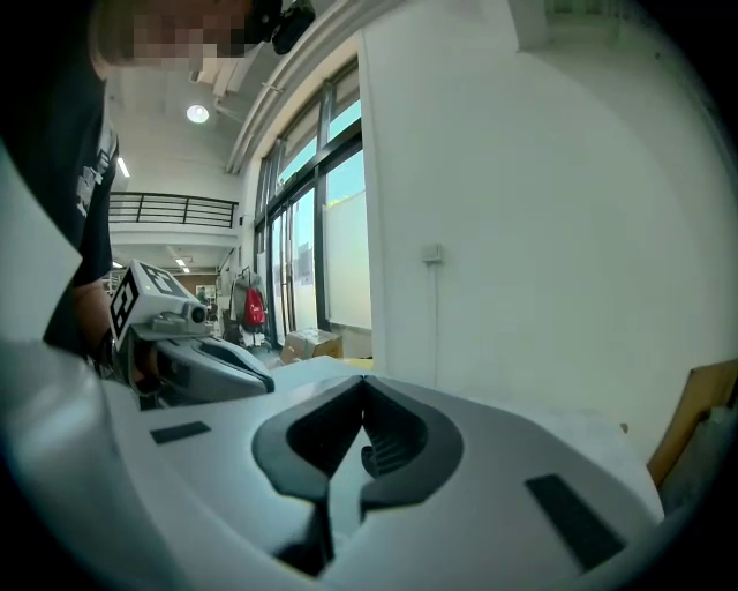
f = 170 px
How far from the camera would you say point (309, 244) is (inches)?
76.0
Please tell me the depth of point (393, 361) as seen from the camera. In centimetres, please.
89.1
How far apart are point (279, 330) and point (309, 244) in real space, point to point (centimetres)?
160.0
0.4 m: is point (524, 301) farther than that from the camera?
yes
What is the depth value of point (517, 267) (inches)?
20.2
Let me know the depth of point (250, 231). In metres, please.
3.171
